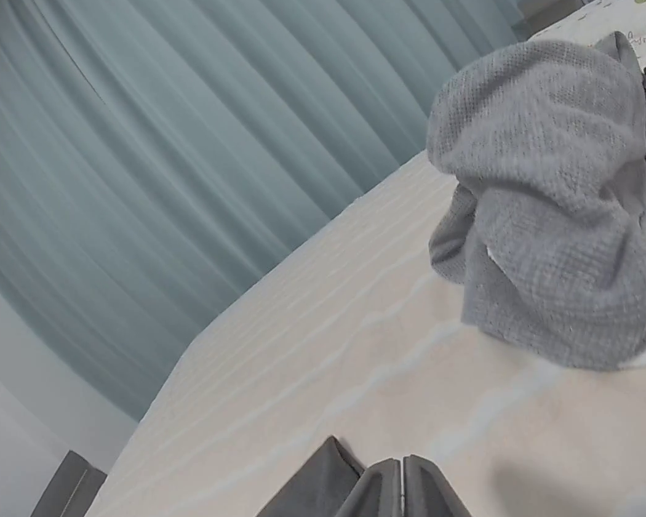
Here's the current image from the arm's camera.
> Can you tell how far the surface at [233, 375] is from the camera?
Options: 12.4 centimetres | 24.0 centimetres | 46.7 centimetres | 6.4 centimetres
46.7 centimetres
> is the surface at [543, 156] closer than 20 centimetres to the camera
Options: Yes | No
Yes
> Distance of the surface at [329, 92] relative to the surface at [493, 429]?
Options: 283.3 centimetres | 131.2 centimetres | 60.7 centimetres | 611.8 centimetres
131.2 centimetres
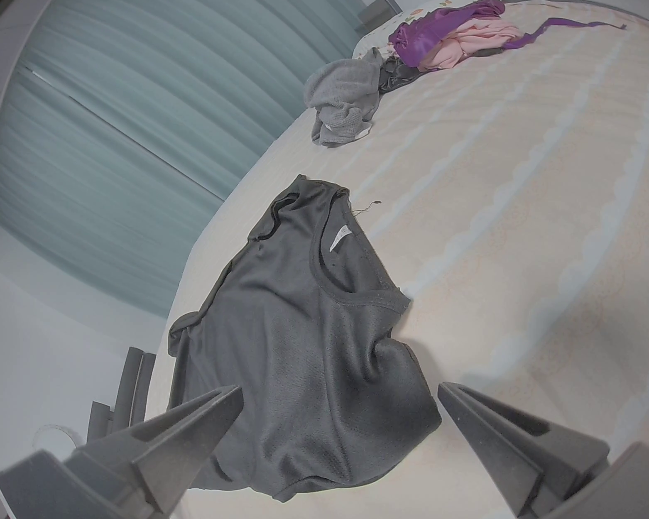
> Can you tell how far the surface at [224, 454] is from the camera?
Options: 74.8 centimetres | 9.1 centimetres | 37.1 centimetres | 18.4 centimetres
18.4 centimetres
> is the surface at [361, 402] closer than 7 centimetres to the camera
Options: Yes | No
No
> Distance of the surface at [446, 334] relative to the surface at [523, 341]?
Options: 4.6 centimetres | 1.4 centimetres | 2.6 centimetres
4.6 centimetres
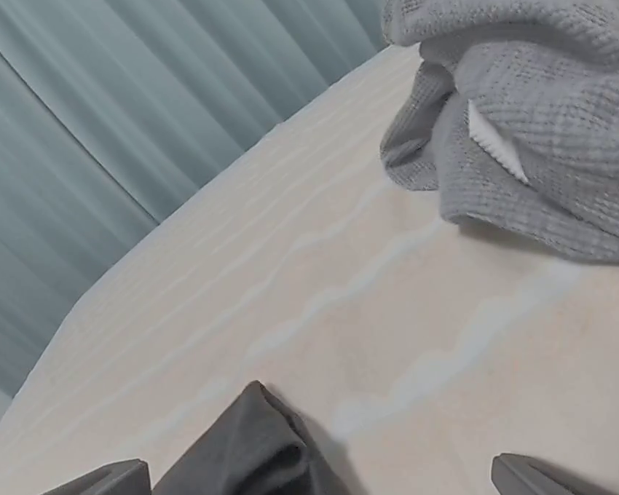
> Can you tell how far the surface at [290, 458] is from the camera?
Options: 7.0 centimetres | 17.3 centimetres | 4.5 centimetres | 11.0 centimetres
11.0 centimetres
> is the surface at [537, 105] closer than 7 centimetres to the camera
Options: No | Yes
No
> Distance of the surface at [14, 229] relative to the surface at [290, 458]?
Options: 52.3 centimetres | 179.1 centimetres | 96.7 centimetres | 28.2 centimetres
179.1 centimetres
